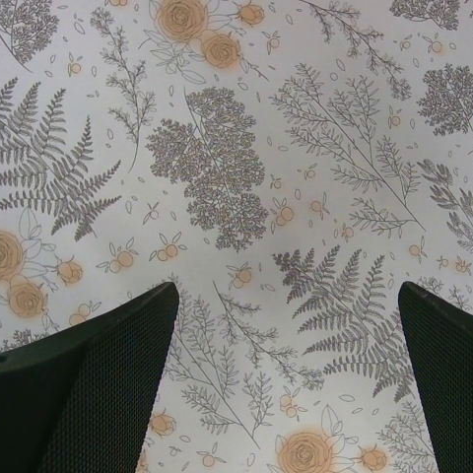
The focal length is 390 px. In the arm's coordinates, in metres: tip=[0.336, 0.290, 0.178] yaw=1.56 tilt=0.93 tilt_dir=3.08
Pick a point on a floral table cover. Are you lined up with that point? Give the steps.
Floral table cover: pixel (285, 158)
Going straight down, the gripper lands at: (278, 275)
Error right in the image: about 0.006 m
Error up in the image: about 0.094 m
Image right, in the arm's axes = (cos(yaw), sin(yaw)) = (cos(1.56), sin(1.56)) = (0.011, 1.000)
Image up, in the arm's axes = (-sin(yaw), cos(yaw)) = (-1.000, 0.011)
Move = error right * image right + error up * image up = 0.006 * (0.011, 1.000) + 0.094 * (-1.000, 0.011) = (-0.094, 0.007) m
Goal = tip + move = (0.336, 0.290) + (-0.094, 0.007) = (0.242, 0.297) m
Distance to move = sqrt((-0.094)^2 + 0.007^2) = 0.094 m
Lined up (within 0.02 m)? 0.094 >= 0.02, so no
